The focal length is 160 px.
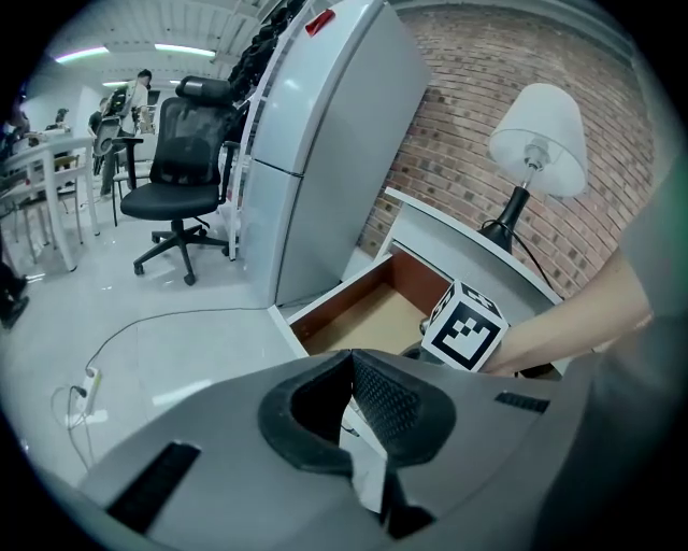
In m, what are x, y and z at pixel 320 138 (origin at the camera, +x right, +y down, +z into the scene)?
(-0.087, -0.460, 0.457)

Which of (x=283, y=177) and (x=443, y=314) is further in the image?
(x=283, y=177)

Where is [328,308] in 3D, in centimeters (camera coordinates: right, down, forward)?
(-3.6, 6.8, 31.3)

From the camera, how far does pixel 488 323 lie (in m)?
0.12

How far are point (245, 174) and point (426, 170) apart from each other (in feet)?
3.31

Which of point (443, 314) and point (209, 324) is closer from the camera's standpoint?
point (443, 314)

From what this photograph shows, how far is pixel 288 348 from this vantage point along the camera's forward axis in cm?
71.5

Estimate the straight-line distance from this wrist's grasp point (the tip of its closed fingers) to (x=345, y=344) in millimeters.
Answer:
243

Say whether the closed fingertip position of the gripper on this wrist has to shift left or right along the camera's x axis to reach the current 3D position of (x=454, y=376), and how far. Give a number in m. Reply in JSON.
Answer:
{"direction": "right", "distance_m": 0.045}

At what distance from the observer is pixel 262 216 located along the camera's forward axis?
0.66m

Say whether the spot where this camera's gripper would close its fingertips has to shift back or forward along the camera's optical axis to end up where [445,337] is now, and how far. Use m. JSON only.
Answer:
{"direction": "forward", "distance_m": 0.028}

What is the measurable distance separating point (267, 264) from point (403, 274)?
0.59m

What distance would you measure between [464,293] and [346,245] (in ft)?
2.86

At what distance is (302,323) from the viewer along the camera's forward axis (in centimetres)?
27.9

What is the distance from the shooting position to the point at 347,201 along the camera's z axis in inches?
29.46

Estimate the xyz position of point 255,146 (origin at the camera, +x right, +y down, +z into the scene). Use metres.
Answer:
(-0.470, -0.653, 0.648)

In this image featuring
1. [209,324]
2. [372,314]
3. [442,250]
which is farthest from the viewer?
[209,324]

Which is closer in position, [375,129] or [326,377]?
[326,377]

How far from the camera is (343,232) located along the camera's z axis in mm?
881

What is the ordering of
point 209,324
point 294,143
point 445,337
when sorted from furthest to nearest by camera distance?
point 209,324 > point 294,143 > point 445,337

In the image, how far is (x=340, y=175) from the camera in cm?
61.8

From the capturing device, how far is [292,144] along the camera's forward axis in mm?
448

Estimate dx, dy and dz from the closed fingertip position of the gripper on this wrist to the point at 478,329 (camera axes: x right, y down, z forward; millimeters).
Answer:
(116, 0, 13)

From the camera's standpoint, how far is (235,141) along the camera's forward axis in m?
0.69

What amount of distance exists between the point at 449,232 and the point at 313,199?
51.7 cm

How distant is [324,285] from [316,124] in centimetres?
87.7

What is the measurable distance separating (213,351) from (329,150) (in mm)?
935
